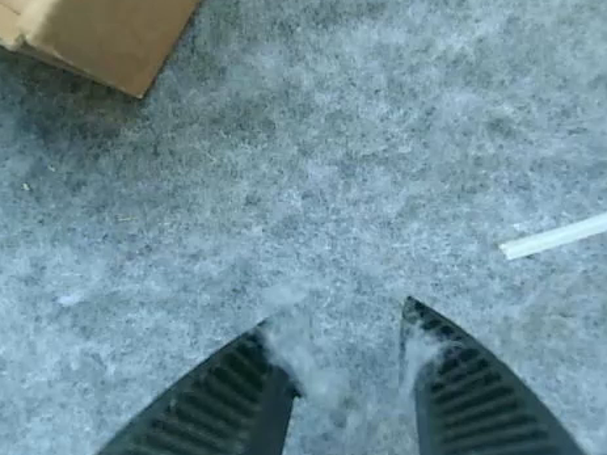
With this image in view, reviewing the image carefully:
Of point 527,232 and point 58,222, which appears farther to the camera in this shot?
point 58,222

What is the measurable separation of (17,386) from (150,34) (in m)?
0.091

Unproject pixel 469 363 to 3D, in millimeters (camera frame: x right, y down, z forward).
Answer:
(29, 24, 103)

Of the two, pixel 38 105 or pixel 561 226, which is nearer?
pixel 561 226

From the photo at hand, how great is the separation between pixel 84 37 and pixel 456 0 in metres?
0.080

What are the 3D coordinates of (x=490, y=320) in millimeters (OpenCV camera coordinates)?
(41, 20, 127)

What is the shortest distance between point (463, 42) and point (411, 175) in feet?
0.105

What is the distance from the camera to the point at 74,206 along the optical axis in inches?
5.88

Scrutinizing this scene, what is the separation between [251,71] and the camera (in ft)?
0.467

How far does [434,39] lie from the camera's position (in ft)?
0.439

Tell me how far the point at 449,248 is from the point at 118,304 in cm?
8.0

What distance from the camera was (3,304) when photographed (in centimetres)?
15.1

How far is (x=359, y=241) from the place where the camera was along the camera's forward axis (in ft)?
0.440

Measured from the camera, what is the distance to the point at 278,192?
0.139 meters

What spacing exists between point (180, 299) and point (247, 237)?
0.072ft

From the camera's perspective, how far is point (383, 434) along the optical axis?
0.130 m

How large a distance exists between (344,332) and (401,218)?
0.029 meters

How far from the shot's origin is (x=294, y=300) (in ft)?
0.447

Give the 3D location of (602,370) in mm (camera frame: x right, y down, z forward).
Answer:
(62, 30, 122)

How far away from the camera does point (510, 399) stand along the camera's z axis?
0.093m
